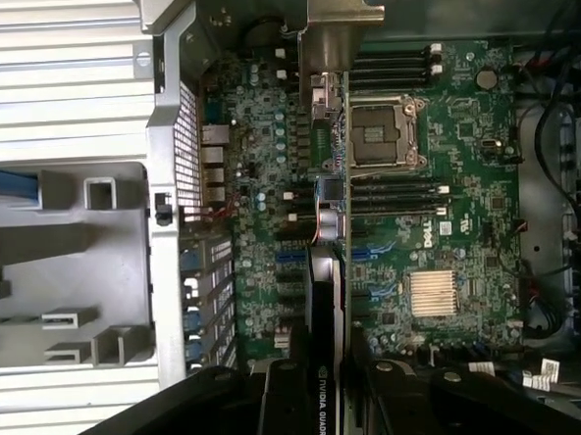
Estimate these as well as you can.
Query: Find the real distance, not the image one, between pixel <574, 83> and the gpu at pixel <323, 305>. Answer in mm. Return JSON.
Result: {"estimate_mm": 370}
Query: Find the real distance, not the image one, between pixel <503, 347> and pixel <73, 162>. Answer in mm. Return JSON.
Result: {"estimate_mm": 478}
Query: Find the real distance, not the image one, between pixel <554, 316> and pixel <59, 314>. Answer in mm. Return JSON.
Result: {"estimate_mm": 479}
Query: Find the real distance, not the image one, between pixel <459, 377> and pixel <477, 368>. Answer in mm. Return JSON.
Result: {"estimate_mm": 266}
Query: Depth to the gpu at pixel <323, 305>, please. Answer in mm. Return JSON.
Result: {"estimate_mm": 147}
Query: Given 200 millimetres, is pixel <554, 316> nearer the camera than that? Return JSON.
Result: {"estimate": false}
Query: Checking: how far is pixel <477, 368> from my camera right now, in mm? Return JSON.
Result: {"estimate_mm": 329}
